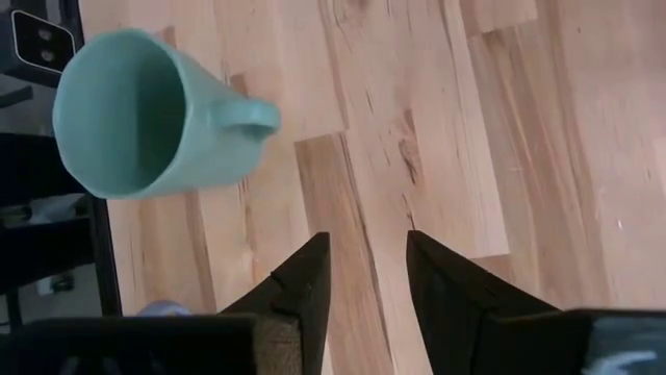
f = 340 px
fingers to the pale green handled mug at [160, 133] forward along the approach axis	15 centimetres
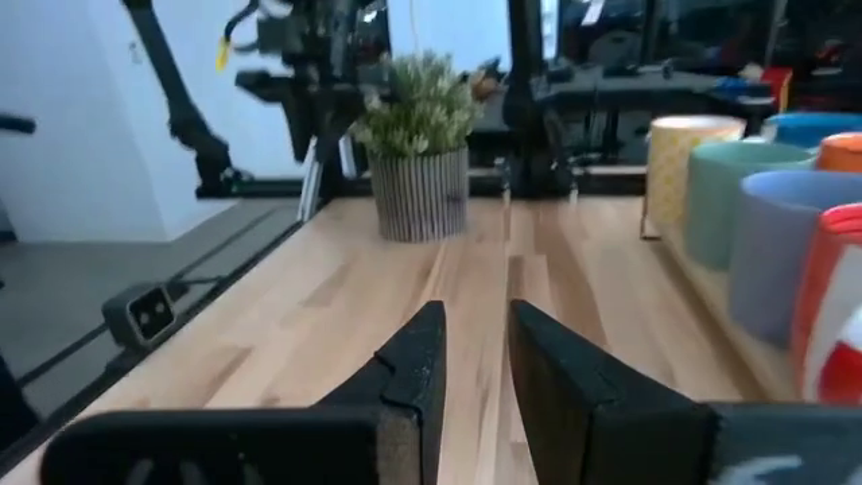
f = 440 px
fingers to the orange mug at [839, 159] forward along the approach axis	23 centimetres
